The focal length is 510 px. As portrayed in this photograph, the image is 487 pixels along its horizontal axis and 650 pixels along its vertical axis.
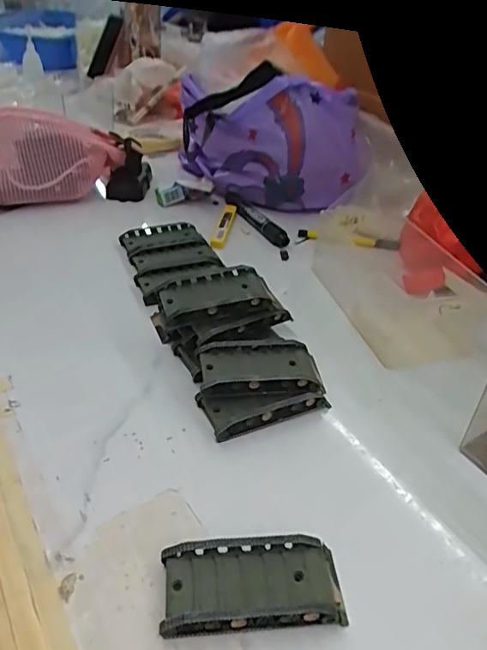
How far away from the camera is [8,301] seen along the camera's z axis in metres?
0.77

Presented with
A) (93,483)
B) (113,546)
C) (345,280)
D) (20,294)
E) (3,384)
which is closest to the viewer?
(113,546)

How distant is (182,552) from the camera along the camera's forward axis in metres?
0.29

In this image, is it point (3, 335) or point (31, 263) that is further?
point (3, 335)

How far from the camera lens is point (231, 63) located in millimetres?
726

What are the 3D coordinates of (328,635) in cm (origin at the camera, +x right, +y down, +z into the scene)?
(4.5, 16.3, 26.8)

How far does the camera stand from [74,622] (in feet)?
0.86

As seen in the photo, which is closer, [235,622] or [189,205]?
[235,622]

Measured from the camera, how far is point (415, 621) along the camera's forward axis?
0.28m

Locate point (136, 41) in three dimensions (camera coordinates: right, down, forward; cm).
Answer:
(-22.1, -58.6, 105.3)

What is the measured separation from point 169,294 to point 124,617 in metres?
0.24

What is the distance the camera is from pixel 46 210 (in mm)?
663

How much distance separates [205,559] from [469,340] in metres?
0.30

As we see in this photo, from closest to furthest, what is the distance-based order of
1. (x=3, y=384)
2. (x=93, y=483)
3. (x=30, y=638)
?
(x=30, y=638)
(x=93, y=483)
(x=3, y=384)

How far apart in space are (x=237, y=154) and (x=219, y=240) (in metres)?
0.15

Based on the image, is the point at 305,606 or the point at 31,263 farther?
the point at 31,263

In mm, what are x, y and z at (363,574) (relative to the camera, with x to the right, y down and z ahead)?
(70, 146, 297)

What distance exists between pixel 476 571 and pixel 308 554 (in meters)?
0.11

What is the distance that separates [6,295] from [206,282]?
1.492ft

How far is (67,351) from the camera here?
819mm

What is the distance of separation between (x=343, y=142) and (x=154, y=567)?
1.842ft

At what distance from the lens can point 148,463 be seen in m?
0.35

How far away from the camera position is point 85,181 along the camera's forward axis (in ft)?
2.19
